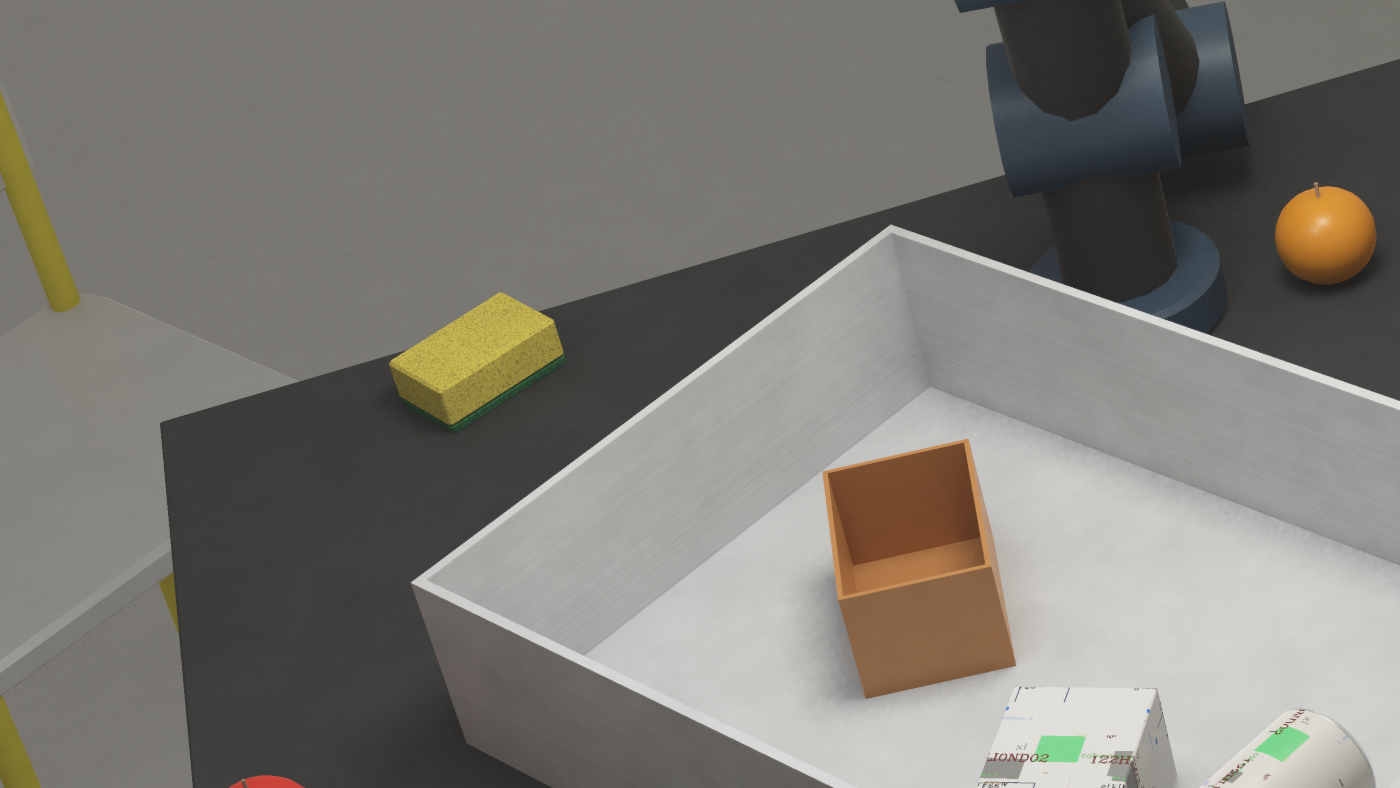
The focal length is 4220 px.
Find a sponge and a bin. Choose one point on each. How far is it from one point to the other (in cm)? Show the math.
Sponge: at (477, 362), depth ≈ 273.4 cm
Bin: at (911, 542), depth ≈ 249.8 cm
Offset in the image plane ≈ 29.0 cm
Depth offset = 273.4 − 249.8 = 23.6 cm
Distance = √(offset in the image plane² + depth offset²) = √(29.0² + 23.6²) = 37.4 cm
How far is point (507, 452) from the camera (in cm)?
270.4
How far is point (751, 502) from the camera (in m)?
2.563
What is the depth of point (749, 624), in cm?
248.8
